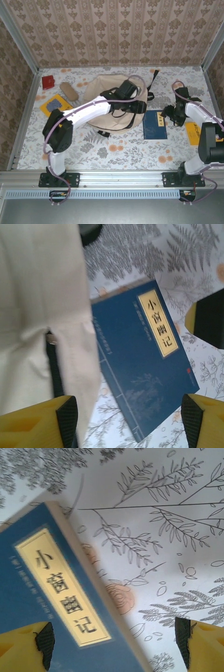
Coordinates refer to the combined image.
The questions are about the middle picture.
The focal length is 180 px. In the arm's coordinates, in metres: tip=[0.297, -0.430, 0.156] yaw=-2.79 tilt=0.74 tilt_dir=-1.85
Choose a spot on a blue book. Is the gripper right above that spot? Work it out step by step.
Blue book: pixel (143, 364)
Spot straight below the gripper: (82, 382)
Gap right in the image ~ 0.087 m
Gap up in the image ~ 0.015 m
Image right, in the arm's axes = (cos(yaw), sin(yaw)) = (cos(-2.79), sin(-2.79)) = (-0.939, -0.344)
Image up, in the arm's axes = (-sin(yaw), cos(yaw)) = (0.344, -0.939)
Move = gap right * image right + gap up * image up = 0.087 * (-0.939, -0.344) + 0.015 * (0.344, -0.939) = (-0.077, -0.044) m
Target = tip + move = (0.297, -0.430) + (-0.077, -0.044) = (0.220, -0.474) m
Distance to move = sqrt((-0.077)**2 + (-0.044)**2) = 0.089 m
Lined up (within 0.02 m)? 0.089 >= 0.02, so no
